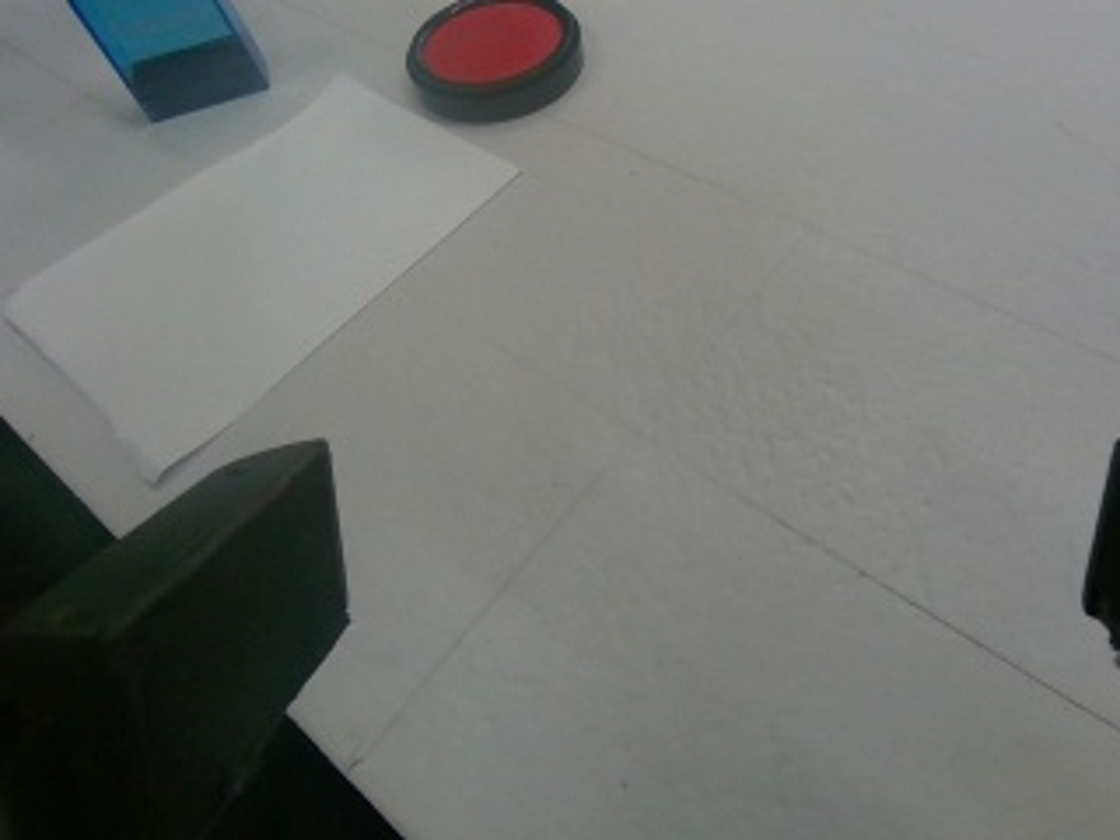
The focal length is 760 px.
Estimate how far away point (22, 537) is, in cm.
21.4
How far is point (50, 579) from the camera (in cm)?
20.4
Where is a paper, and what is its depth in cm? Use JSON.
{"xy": [204, 295], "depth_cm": 25.4}
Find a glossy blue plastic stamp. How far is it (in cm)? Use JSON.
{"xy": [176, 43], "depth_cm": 28.8}
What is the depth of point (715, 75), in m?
0.29
